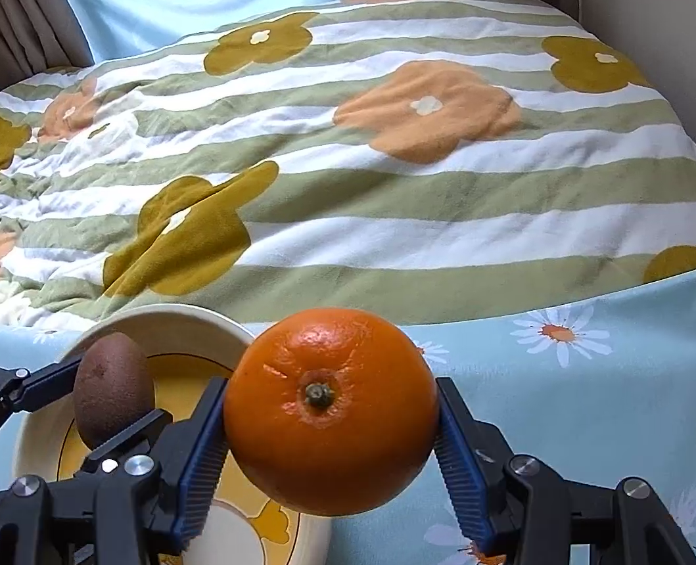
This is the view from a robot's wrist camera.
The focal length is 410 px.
100 cm: is the surface at (154,221) farther than that from the camera? True or false?
=> False.
Range to the surface at (241,197)? Round it.
=> 51 cm.
Give me the range from the camera to the surface at (365,538). Round it.
=> 16 cm.
For this image, determine the depth of the surface at (65,295). Round it.
=> 53 cm.
am i right that the surface at (286,297) is further from camera than the surface at (188,345)
True or false?
=> True.
Tell me the distance from the viewpoint to the surface at (28,405). Round it.
=> 15 cm.
